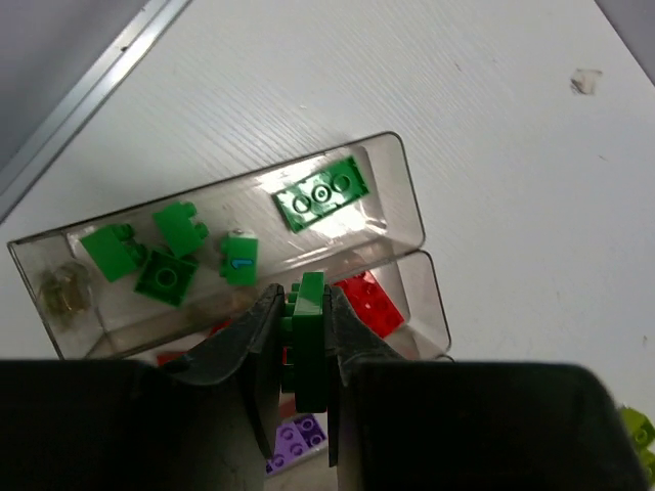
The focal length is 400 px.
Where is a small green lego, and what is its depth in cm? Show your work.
Pixel: (338, 186)
Endpoints: (282, 214), (360, 175)
Span in the image = √((360 - 282)² + (214 - 175)²) = 87 px
Actual span ≈ 6.5 cm
Depth = focal length · actual span / span in the image = 400 · 6.5 / 87 = 29.9 cm
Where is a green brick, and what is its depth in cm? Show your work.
Pixel: (185, 235)
Endpoints: (170, 205), (195, 250)
Span in the image = √((195 - 170)² + (250 - 205)²) = 51 px
Actual span ≈ 3.2 cm
Depth = focal length · actual span / span in the image = 400 · 3.2 / 51 = 25.1 cm
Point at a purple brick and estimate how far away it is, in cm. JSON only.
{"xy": [308, 425], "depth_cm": 30.7}
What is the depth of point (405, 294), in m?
0.332
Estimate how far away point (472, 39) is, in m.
0.315
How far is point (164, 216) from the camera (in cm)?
24.9
